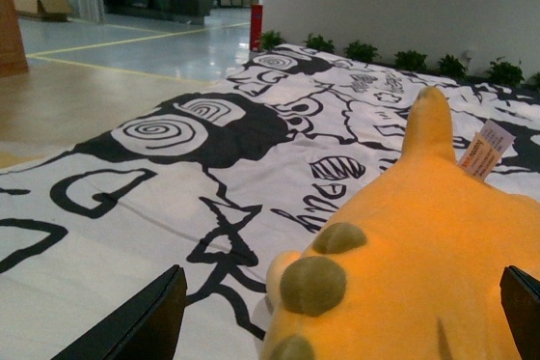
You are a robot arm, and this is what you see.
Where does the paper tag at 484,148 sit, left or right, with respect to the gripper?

Right.

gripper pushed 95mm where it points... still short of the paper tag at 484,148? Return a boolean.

True

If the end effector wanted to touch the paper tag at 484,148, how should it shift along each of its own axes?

104mm to the right, 27mm down, 150mm forward.

